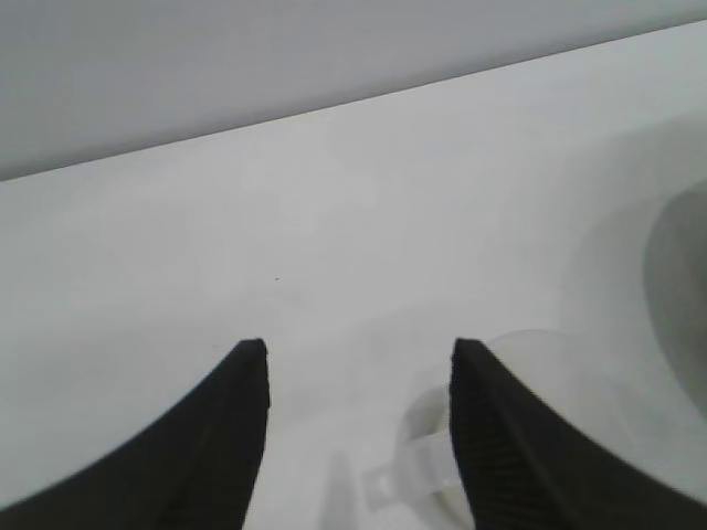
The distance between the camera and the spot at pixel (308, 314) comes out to 319 mm.
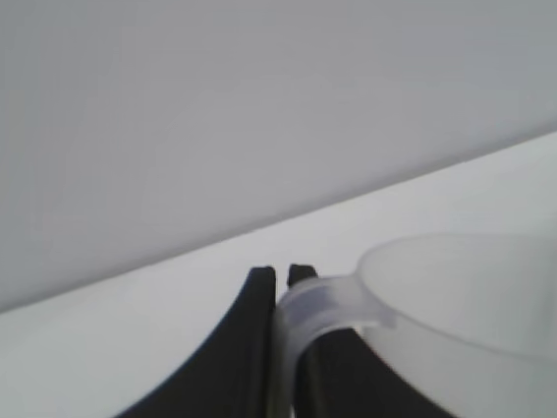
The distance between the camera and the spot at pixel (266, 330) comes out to 91 mm.
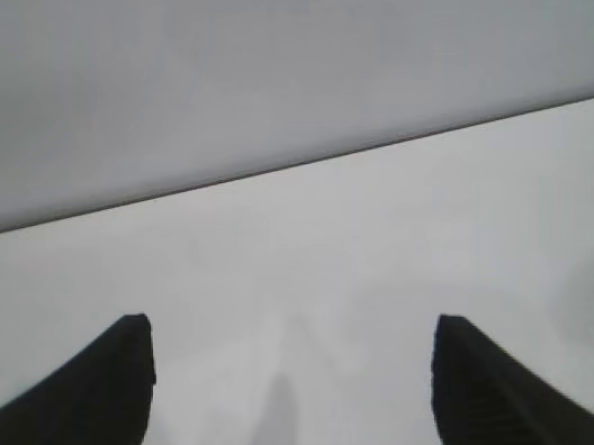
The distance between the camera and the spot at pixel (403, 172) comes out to 320 mm.
